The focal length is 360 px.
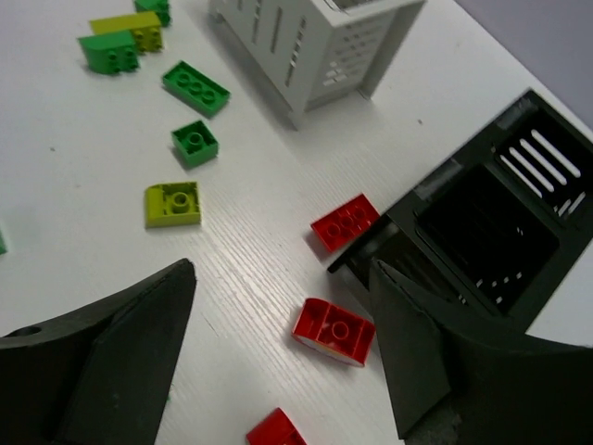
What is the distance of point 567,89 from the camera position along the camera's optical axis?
0.483 meters

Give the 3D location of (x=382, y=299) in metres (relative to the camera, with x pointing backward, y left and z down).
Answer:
(-0.121, -0.029, 0.024)

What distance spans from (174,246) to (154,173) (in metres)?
0.074

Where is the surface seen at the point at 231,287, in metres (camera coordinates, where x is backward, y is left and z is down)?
(-0.312, 0.056, 0.052)

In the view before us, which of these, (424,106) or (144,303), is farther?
(424,106)

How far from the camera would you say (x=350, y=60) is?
34.5 centimetres

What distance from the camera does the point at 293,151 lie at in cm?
37.7

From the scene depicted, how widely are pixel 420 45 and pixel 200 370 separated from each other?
470 millimetres

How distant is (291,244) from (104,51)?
0.256 metres

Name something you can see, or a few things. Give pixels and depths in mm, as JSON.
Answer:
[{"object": "black box", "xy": [491, 222], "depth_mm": 270}, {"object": "red brick", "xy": [334, 331], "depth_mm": 282}]

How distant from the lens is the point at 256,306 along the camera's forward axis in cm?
31.1

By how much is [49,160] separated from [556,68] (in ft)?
1.998

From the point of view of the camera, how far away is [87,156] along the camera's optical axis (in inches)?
12.97

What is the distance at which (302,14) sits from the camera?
293 mm

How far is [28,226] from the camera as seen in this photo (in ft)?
0.973

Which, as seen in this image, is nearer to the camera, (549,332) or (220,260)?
(220,260)

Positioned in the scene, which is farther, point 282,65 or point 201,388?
point 282,65

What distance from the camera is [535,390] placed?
0.049m
